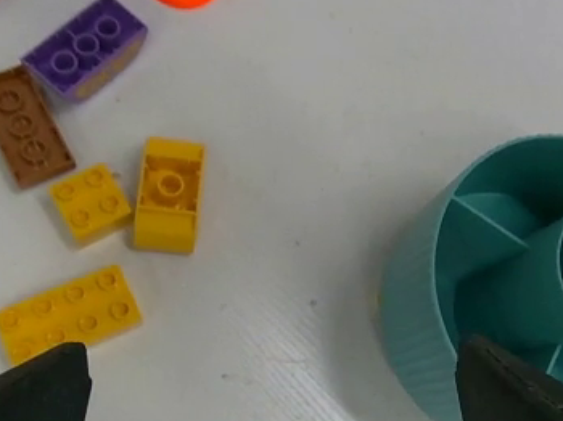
[request] When the yellow brick at (89, 309) is moved to the ribbed teal round plastic tub at (546, 290), does it go right or left in the photo?
[reply] right
[request] In the picture, would the purple oblong plastic brick at (95, 44) be moved right or left to get to the ribbed teal round plastic tub at (546, 290)?
[reply] right
[request] On the screen, to get to the ribbed teal round plastic tub at (546, 290), which vertical direction does the purple oblong plastic brick at (95, 44) need to take?
[reply] down
